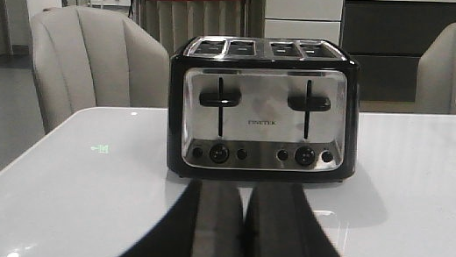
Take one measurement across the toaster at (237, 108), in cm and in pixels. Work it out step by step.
Actual span ≈ 25.0 cm
Edges: (168, 106), (357, 112)
Span in pixels = √((357 − 168)² + (112 − 106)²) = 189 px
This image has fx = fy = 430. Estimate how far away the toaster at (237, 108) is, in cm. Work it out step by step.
Depth = focal length × actual span ÷ span in pixels = 430 × 25.0 ÷ 189 = 56.9 cm
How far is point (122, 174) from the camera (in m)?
0.620
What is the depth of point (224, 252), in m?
0.087
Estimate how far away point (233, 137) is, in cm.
58.0
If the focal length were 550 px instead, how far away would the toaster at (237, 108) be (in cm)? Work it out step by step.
Depth = focal length × actual span ÷ span in pixels = 550 × 25.0 ÷ 189 = 72.8 cm
